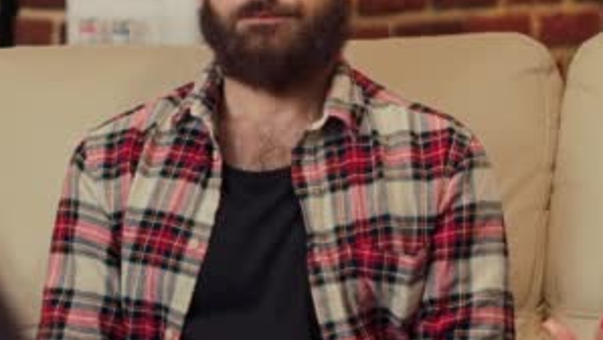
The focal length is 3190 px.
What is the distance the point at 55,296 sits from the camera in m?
3.73

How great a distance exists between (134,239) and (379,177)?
0.30 m

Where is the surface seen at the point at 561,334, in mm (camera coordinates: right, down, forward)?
(238, 151, 2926)

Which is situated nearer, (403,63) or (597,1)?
(403,63)

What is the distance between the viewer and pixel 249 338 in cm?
356

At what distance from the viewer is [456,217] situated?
3618 millimetres

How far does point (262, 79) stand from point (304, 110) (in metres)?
0.06

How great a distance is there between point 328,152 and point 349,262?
158 mm

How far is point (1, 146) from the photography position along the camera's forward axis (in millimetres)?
4074

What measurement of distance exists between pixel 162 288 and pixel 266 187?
0.17 m

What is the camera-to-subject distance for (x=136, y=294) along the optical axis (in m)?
3.68

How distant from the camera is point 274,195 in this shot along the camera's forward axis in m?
3.65

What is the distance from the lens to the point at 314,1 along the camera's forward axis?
381 cm

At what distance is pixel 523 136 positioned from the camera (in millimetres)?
3934

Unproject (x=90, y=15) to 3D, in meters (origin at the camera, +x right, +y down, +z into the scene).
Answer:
(-0.33, -0.24, 5.05)

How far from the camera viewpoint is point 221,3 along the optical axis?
12.5 feet

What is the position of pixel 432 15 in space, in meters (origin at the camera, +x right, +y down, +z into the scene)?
(0.25, -0.30, 6.22)

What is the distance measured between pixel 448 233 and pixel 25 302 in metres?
0.64

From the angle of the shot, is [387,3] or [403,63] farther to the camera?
[387,3]

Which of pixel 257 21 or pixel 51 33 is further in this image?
pixel 51 33

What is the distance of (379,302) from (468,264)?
0.36 feet
